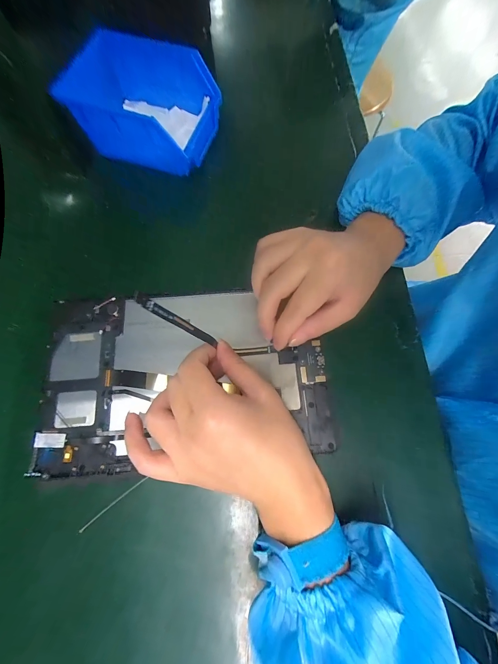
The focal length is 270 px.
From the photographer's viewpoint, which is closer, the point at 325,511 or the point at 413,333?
the point at 325,511

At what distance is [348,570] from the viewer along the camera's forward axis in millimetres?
158

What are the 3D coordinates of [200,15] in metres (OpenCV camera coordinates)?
(-0.077, -0.500, 0.419)

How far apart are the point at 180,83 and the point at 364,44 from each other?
23.00 inches

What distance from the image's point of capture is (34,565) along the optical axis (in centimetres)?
63.8

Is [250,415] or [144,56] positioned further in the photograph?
[144,56]

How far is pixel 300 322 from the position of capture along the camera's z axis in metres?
0.205

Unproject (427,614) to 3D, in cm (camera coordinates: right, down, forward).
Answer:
(10.3, 16.3, 15.3)

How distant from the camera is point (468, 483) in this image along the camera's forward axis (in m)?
0.223

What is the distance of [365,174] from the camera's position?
0.813 feet

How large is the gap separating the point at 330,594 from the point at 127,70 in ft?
1.679

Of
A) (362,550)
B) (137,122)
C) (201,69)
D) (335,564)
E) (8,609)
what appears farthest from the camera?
(8,609)

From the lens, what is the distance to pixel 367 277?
0.214m

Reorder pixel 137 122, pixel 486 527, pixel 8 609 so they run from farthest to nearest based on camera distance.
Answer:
pixel 8 609 > pixel 137 122 > pixel 486 527

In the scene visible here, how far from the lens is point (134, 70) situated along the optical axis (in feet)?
1.005

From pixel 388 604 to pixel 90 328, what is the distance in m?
0.281

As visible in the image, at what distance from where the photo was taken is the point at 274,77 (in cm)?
63.1

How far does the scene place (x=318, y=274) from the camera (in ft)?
0.642

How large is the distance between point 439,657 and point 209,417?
174 mm

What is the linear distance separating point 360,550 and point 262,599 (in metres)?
0.073

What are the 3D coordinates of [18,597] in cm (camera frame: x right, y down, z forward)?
(-53.1, 61.1, 60.9)

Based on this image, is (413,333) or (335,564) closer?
(335,564)

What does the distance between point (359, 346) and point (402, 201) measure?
0.140 metres
